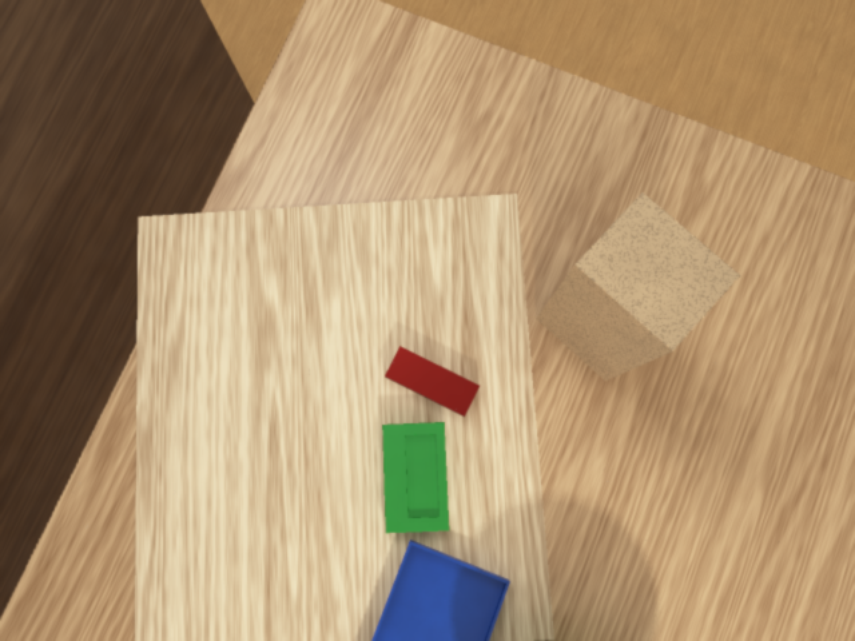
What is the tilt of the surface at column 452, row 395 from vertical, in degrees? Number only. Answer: 90
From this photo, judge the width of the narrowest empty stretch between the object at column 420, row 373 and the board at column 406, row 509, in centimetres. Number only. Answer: 1.3
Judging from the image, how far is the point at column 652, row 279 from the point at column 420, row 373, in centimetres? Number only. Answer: 26.7
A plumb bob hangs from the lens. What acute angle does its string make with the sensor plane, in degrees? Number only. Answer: 80
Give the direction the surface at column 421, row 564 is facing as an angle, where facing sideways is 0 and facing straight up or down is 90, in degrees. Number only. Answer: 90
